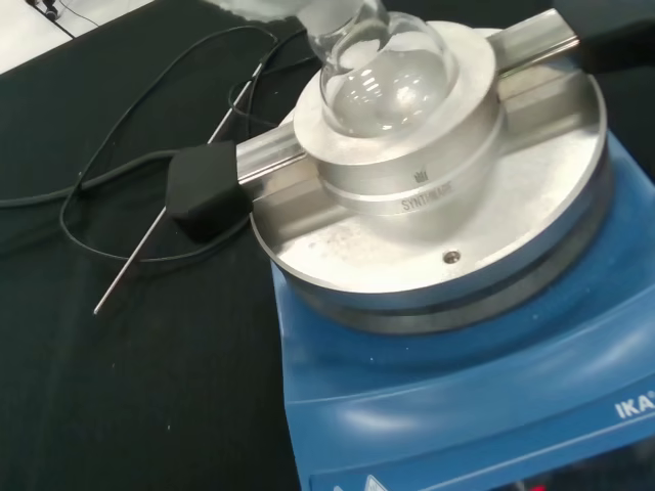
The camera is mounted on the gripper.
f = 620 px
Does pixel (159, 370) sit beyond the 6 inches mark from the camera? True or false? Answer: True
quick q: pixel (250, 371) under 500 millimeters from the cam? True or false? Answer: True
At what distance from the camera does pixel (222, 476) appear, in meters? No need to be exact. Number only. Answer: 0.29
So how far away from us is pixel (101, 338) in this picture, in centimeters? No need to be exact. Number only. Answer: 37
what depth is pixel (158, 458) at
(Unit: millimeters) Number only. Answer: 306
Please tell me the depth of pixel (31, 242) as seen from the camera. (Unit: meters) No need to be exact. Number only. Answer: 0.46
